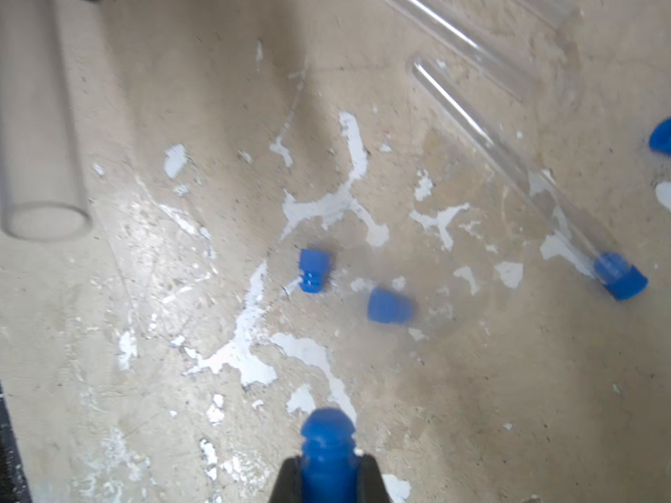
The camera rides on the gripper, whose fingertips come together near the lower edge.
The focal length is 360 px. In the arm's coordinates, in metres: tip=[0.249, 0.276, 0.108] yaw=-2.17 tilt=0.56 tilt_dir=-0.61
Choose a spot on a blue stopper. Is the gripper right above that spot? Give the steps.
Blue stopper: at (330, 462)
Where the gripper would land: (324, 481)
Offset right in the picture ≈ 0.002 m
Offset up in the picture ≈ 0.008 m
Picture right, in the arm's axes = (cos(yaw), sin(yaw)) = (cos(-2.17), sin(-2.17)) = (-0.564, -0.826)
Picture up, in the arm's axes = (-sin(yaw), cos(yaw)) = (0.826, -0.564)
Move = offset right * picture right + offset up * picture up = 0.002 * (-0.564, -0.826) + 0.008 * (0.826, -0.564) = (0.005, -0.006) m
Goal = tip + move = (0.249, 0.276) + (0.005, -0.006) = (0.254, 0.270) m
Length of the move = sqrt(0.005^2 + (-0.006)^2) = 0.008 m
Lined up (within 0.02 m)? 0.008 < 0.02, so yes
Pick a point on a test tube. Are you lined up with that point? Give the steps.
Test tube: at (597, 255)
Where the gripper would land: (324, 481)
Offset right in the picture ≈ 0.144 m
Offset up in the picture ≈ 0.069 m
Picture right, in the arm's axes = (cos(yaw), sin(yaw)) = (cos(-2.17), sin(-2.17)) = (-0.564, -0.826)
Picture up, in the arm's axes = (-sin(yaw), cos(yaw)) = (0.826, -0.564)
Move = offset right * picture right + offset up * picture up = 0.144 * (-0.564, -0.826) + 0.069 * (0.826, -0.564) = (-0.024, -0.158) m
Goal = tip + move = (0.249, 0.276) + (-0.024, -0.158) = (0.225, 0.118) m
Length of the move = sqrt((-0.024)^2 + (-0.158)^2) = 0.160 m
Lined up (within 0.02 m)? 0.160 >= 0.02, so no
